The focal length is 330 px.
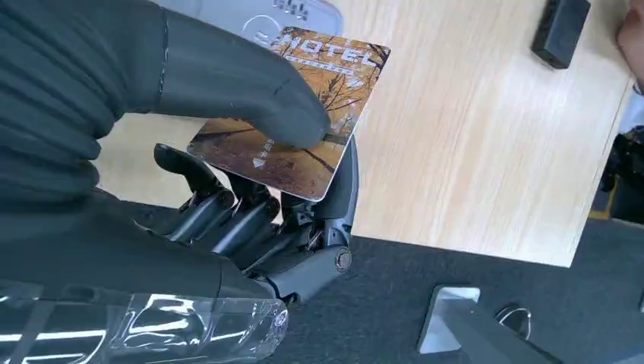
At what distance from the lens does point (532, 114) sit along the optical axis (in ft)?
1.182

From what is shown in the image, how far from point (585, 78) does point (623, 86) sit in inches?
3.48

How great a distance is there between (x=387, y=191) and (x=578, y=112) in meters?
0.294

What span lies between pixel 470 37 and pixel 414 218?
0.175 meters

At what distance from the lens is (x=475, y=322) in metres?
1.335

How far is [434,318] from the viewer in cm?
141.8

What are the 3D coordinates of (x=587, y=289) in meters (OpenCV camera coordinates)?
(1.709, 0.680, 2.100)

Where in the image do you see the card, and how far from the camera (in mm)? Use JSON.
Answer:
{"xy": [310, 168], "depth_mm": 119}

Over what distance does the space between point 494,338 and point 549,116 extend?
117.1cm

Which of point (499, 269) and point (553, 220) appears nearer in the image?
point (553, 220)

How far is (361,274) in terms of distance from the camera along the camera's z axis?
1232 mm

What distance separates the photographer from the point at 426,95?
0.289m

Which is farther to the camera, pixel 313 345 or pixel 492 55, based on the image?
pixel 313 345

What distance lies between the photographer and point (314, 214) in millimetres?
133

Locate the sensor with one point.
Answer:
(259, 14)

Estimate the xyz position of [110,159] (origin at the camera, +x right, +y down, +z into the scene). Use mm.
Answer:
(-127, -15, 195)

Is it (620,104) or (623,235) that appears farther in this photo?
(623,235)

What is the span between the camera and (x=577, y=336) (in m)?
2.151

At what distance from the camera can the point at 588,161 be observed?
427 millimetres
